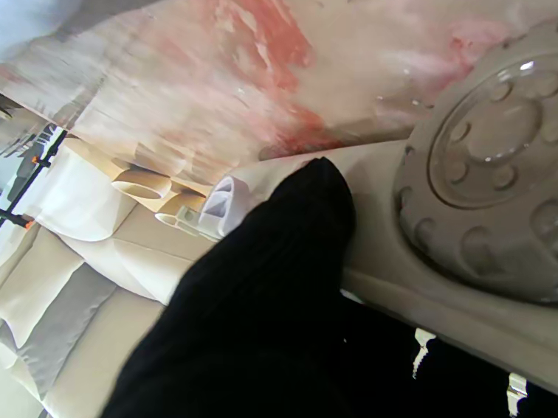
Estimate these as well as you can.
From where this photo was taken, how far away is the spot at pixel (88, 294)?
Approximately 70.9cm
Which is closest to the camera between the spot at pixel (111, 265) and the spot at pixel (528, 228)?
The spot at pixel (528, 228)
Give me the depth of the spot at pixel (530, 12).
Approximately 8.2cm
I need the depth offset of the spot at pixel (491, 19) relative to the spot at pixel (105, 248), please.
Approximately -64.6cm
